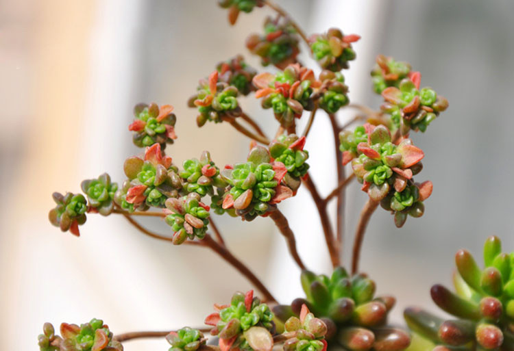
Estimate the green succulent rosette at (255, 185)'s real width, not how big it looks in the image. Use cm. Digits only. 1.7
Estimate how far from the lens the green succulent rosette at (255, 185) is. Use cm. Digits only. 20.3
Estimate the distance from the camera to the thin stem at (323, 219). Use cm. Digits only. 26.6
